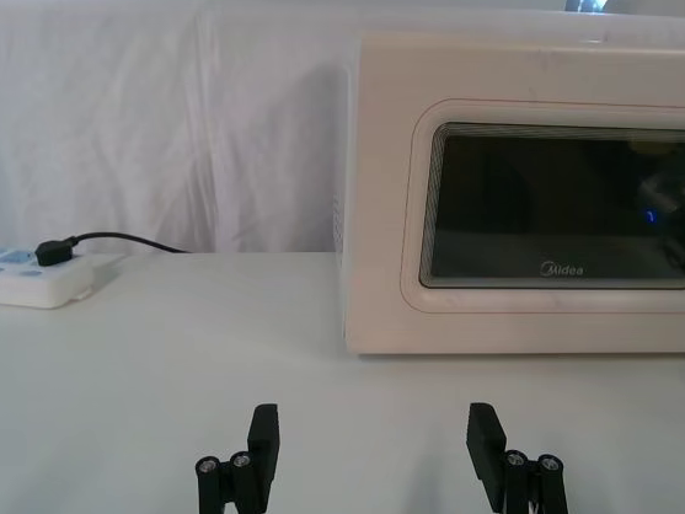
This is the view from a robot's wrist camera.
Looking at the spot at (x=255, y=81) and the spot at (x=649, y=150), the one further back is the spot at (x=255, y=81).
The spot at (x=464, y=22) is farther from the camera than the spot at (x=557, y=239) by 9.5 inches.
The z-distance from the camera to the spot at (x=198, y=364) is 15.6 inches.
